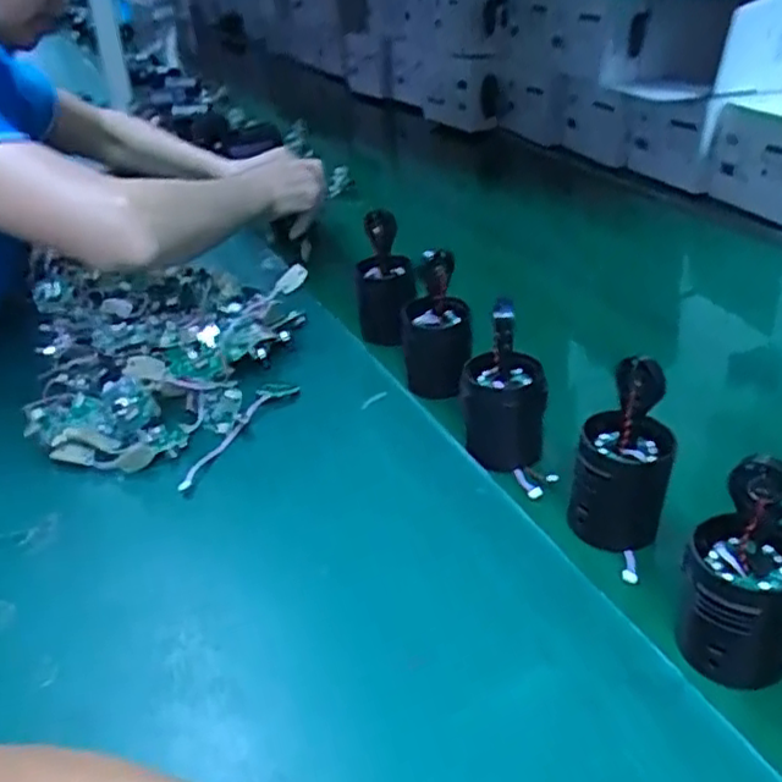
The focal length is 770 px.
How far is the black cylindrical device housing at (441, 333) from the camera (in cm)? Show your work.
Opposite edges: (437, 249), (437, 400)
True size ≈ 12.0 cm
Apparent size = 400 - 249 = 151 px
Distance = focal length × true size / apparent size = 770 × 12.0 / 151 = 61.2 cm
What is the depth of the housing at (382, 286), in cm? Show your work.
Opposite edges: (386, 210), (386, 346)
True size ≈ 12.5 cm
Apparent size = 346 - 210 = 136 px
Distance = focal length × true size / apparent size = 770 × 12.5 / 136 = 70.8 cm
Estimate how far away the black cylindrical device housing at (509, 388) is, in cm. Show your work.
Opposite edges: (505, 300), (530, 499)
True size ≈ 13.5 cm
Apparent size = √((530 - 505)² + (499 - 300)²) = 201 px
Distance = focal length × true size / apparent size = 770 × 13.5 / 201 = 51.7 cm
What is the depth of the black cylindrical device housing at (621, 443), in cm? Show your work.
Opposite edges: (642, 357), (610, 552)
True size ≈ 11.6 cm
Apparent size = √((642 - 610)² + (552 - 357)²) = 198 px
Distance = focal length × true size / apparent size = 770 × 11.6 / 198 = 45.1 cm
